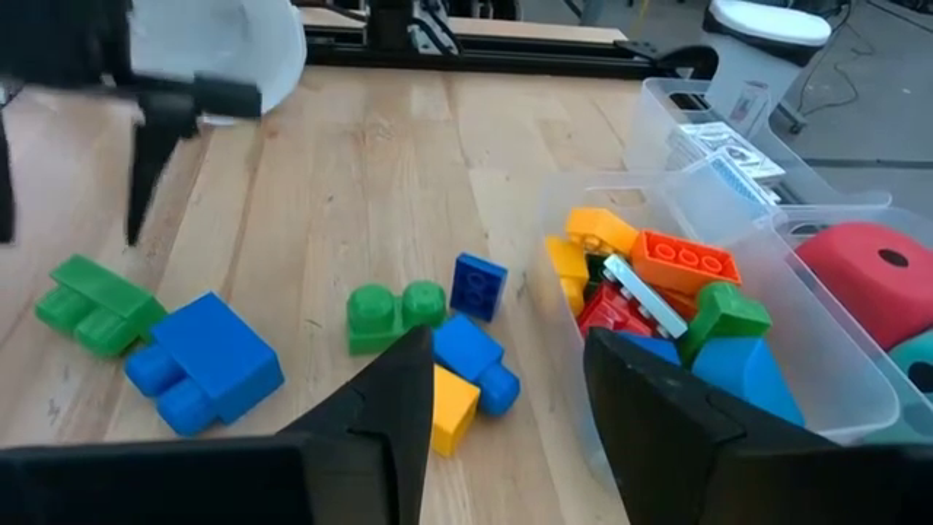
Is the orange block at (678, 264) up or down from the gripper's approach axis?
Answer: down
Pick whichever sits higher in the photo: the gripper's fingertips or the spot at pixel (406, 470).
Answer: the gripper's fingertips
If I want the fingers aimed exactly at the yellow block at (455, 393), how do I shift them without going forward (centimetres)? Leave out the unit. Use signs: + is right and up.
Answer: -1.9, -9.9
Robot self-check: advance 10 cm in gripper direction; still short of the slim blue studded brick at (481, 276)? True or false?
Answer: true
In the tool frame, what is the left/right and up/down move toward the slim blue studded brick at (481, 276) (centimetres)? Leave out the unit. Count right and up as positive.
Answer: -0.4, -5.8
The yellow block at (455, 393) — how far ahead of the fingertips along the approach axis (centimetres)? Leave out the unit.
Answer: 11.8
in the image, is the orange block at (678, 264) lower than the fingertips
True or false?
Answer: false
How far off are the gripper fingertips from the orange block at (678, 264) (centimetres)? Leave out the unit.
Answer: 22.5
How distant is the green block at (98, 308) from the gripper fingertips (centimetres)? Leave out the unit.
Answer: 27.3
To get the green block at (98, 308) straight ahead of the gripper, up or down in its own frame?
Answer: down
